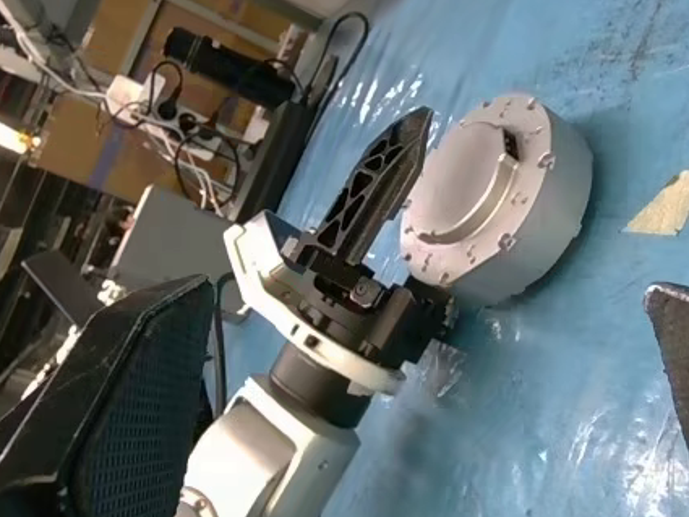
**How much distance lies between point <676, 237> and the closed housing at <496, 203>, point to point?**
Approx. 6.7 centimeters.

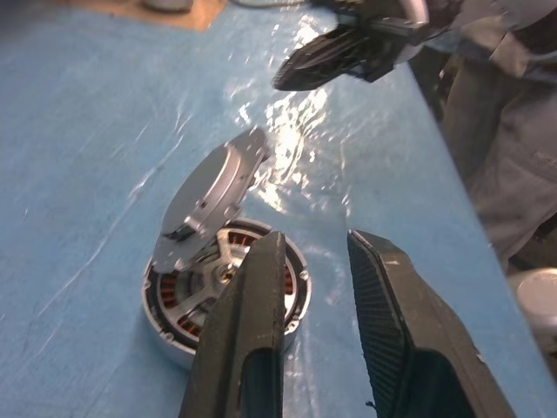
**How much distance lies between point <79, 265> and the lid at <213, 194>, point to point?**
Approx. 12.0 centimeters.

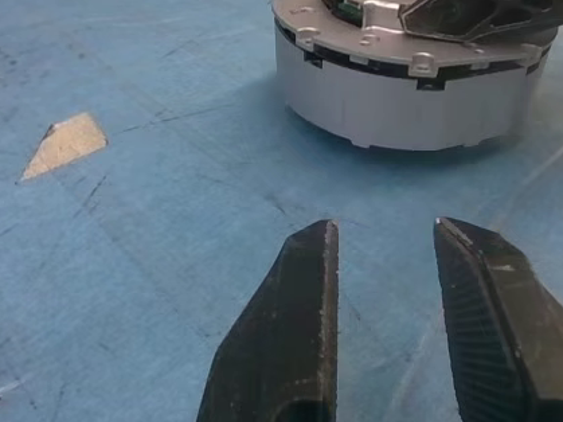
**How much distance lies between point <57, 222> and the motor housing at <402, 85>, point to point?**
Approx. 10.4 centimeters.

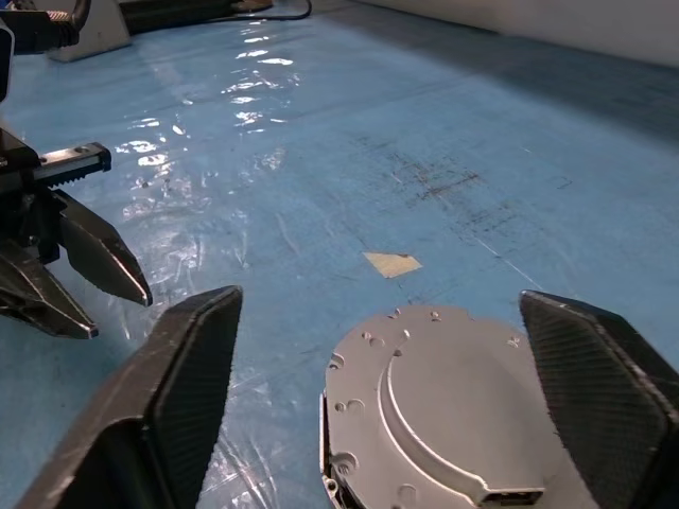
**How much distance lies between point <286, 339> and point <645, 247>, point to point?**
Approx. 21.7 centimeters.

